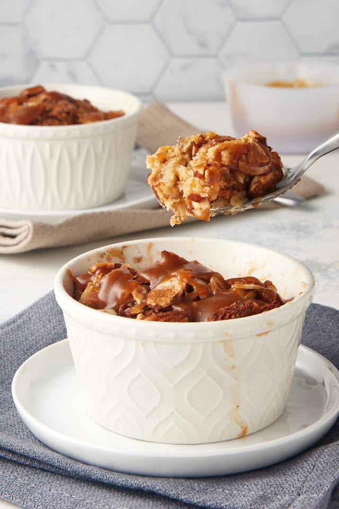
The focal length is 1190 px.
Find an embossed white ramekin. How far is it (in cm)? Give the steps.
Position in the image: (188, 354)
Edges: (76, 367), (300, 333)
Apparent span = sqrt((300 - 76)**2 + (367 - 333)**2) = 227 px
Actual span ~ 8.9 cm
Depth = focal length * actual span / apparent span = 1190 * 8.9 / 227 = 46.7 cm
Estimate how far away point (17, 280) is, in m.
0.651
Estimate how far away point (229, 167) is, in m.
0.517
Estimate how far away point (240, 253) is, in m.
0.534
